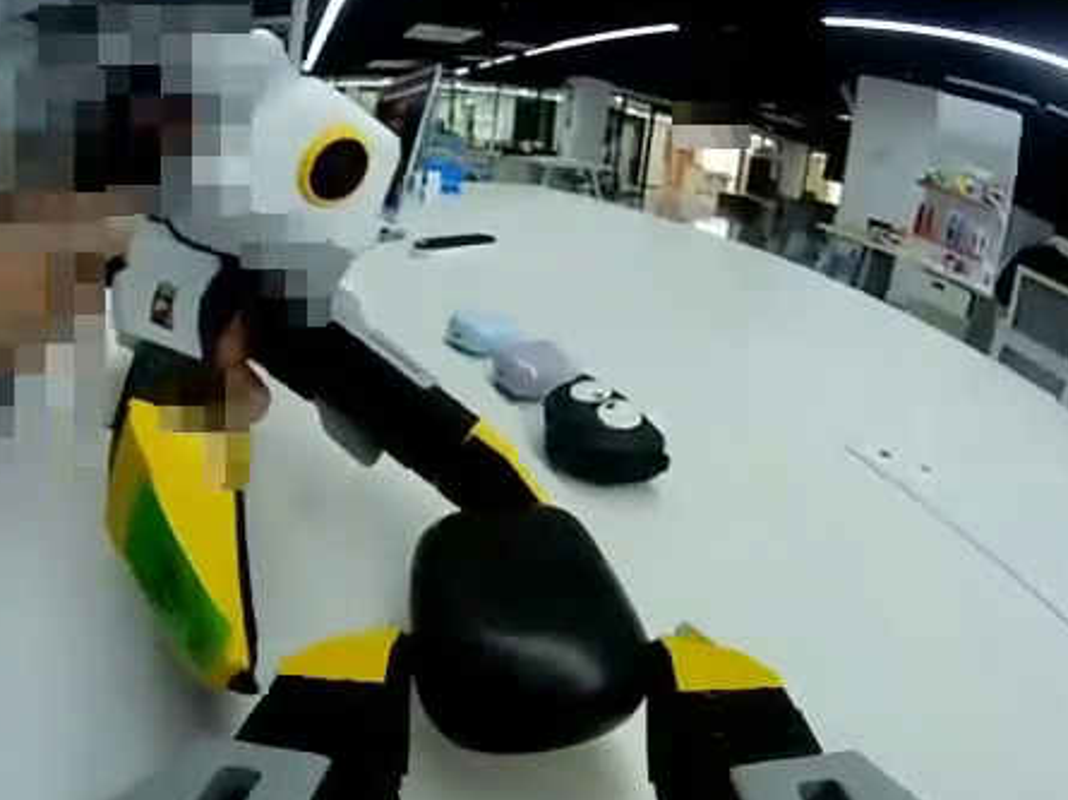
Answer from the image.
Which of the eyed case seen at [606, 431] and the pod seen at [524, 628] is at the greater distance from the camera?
The eyed case.

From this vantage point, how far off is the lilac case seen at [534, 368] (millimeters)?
302 millimeters.

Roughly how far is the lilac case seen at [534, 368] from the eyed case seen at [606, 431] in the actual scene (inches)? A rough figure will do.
3 inches.

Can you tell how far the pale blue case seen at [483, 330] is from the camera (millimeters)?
351 millimeters.

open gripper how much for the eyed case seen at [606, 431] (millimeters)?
58 millimeters.

